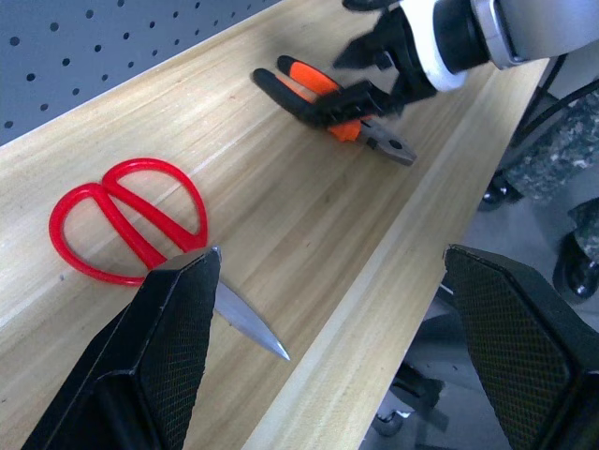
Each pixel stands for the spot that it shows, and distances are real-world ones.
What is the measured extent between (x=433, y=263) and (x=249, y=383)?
0.551 ft

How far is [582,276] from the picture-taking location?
1.078 meters

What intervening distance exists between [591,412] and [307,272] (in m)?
0.212

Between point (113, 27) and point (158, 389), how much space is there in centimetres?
30.0

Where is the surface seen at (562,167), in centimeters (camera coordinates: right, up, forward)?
(75.6, 16.4, 104.0)

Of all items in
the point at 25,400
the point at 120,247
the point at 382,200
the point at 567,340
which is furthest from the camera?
the point at 382,200

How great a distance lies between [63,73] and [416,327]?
31.4 centimetres

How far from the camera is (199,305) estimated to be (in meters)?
0.087

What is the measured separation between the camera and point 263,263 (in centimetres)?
26.0

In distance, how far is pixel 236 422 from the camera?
0.686 ft

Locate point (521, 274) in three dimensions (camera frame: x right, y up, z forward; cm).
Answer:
(4.7, -1.0, 7.6)

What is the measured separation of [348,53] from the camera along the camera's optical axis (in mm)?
267

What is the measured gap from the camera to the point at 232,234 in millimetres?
264

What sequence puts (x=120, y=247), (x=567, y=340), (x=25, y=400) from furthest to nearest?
(x=120, y=247), (x=25, y=400), (x=567, y=340)

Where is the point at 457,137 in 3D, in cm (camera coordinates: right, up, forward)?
(16.4, 9.0, 37.8)

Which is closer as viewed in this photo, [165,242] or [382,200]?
[165,242]

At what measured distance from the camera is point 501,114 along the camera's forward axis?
42.1 cm

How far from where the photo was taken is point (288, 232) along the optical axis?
27.6cm

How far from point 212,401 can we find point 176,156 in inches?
6.98

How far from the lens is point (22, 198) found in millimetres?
241

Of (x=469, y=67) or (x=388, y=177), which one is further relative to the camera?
(x=388, y=177)

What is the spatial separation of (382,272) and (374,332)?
4.7cm

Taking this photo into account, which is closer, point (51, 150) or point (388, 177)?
point (51, 150)
